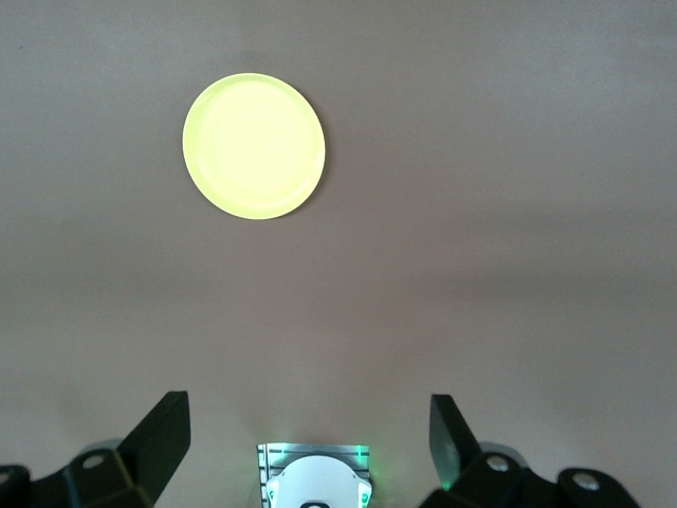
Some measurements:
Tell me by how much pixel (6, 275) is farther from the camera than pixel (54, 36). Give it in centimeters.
10.8
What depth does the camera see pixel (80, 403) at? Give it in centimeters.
69.2
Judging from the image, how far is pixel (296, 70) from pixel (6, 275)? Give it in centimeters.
53.4
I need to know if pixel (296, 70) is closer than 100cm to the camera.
yes
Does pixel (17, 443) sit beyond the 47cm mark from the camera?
yes
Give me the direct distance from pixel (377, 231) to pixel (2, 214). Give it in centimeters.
54.0
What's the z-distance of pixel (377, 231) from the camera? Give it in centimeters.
58.1
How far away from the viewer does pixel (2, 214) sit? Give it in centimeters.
58.5
